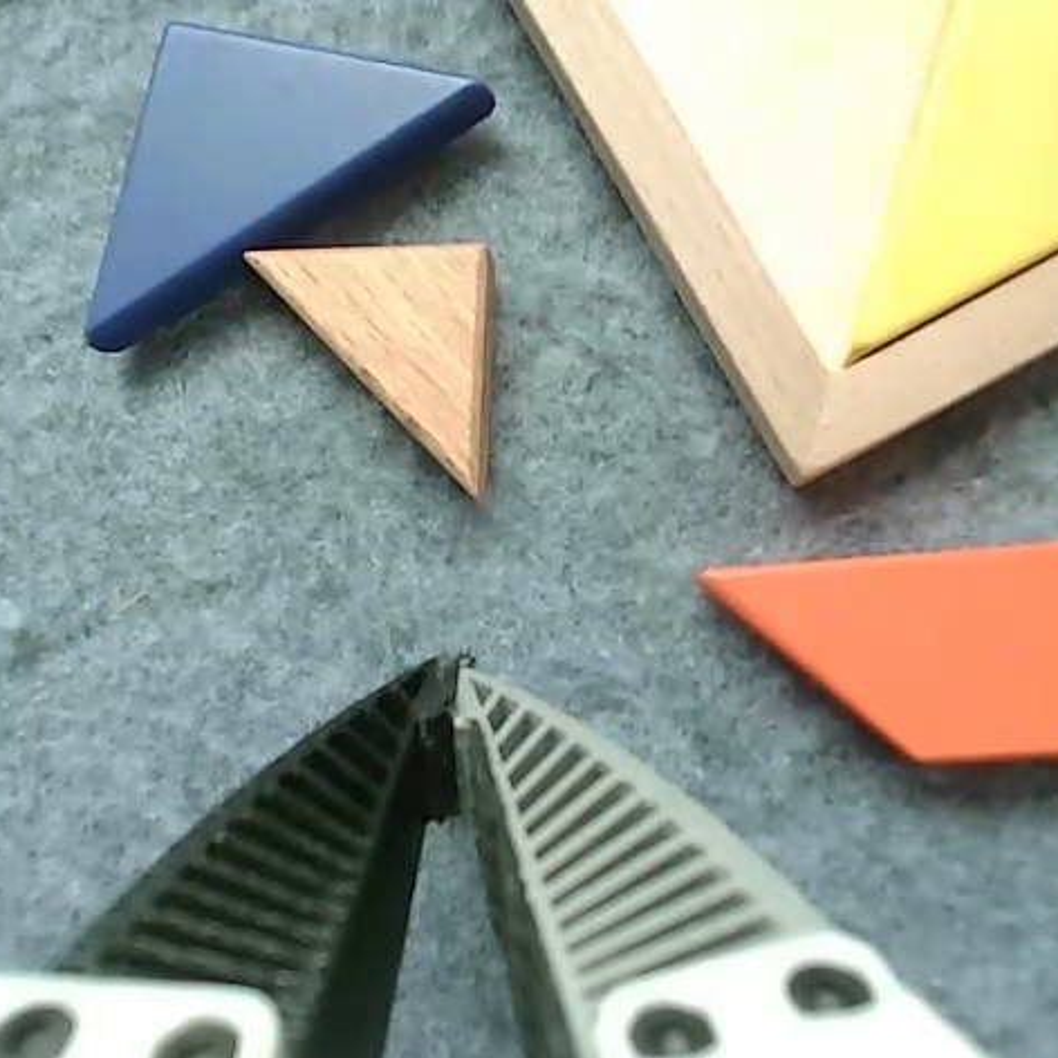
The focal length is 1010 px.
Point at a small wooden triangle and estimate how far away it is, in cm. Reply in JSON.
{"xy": [404, 341], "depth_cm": 13.3}
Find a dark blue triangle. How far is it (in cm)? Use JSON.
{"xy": [254, 153], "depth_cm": 13.8}
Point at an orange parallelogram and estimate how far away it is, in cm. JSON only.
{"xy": [982, 646], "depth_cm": 12.0}
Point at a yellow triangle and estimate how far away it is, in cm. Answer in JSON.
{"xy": [1027, 135], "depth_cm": 12.5}
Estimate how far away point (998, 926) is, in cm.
12.6
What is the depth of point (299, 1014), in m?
0.077
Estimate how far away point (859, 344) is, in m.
0.126
